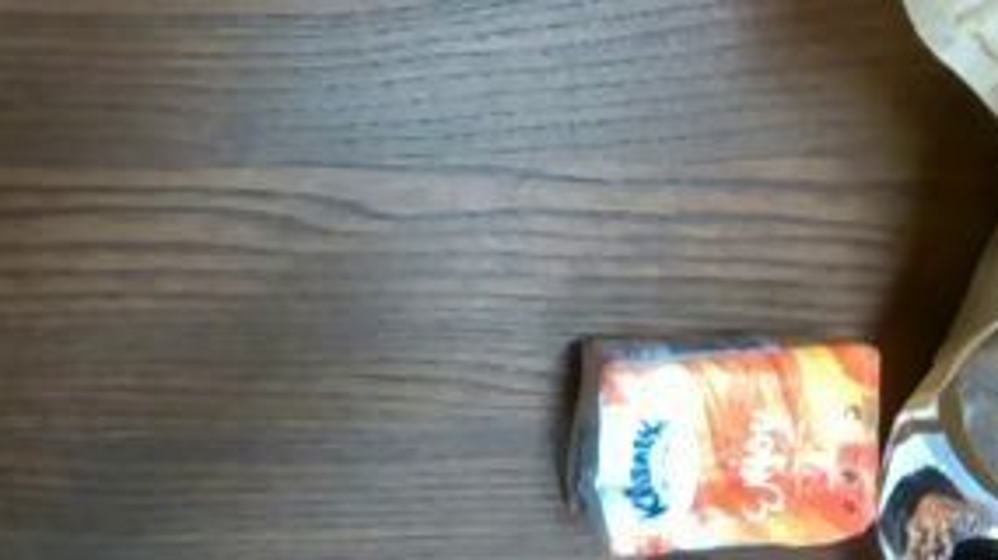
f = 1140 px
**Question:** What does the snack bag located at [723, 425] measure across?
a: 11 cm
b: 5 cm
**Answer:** b

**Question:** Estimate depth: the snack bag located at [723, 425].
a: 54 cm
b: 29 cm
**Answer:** b

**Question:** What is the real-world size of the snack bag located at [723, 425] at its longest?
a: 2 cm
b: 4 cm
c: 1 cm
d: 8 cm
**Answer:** d

